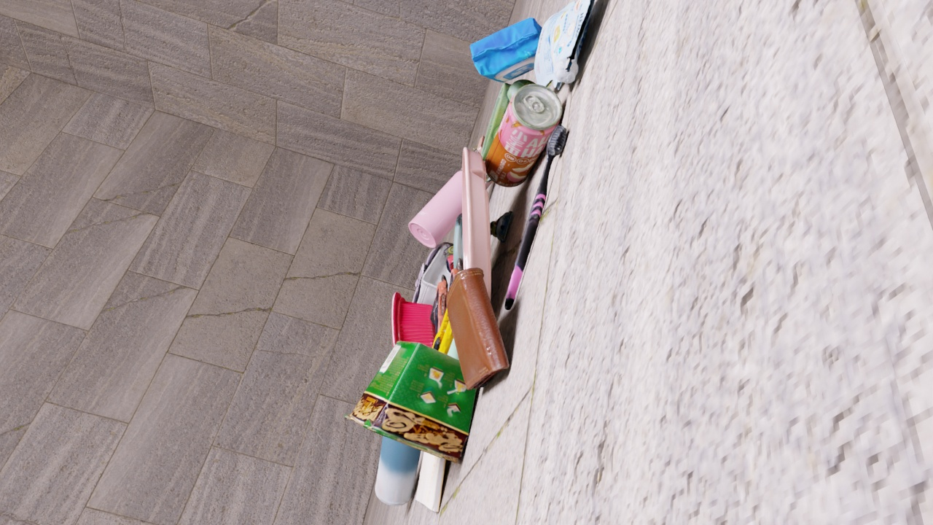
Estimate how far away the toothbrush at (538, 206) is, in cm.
65.4
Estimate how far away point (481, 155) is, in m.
1.147
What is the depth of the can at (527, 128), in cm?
77.0
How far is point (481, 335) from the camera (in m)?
0.641
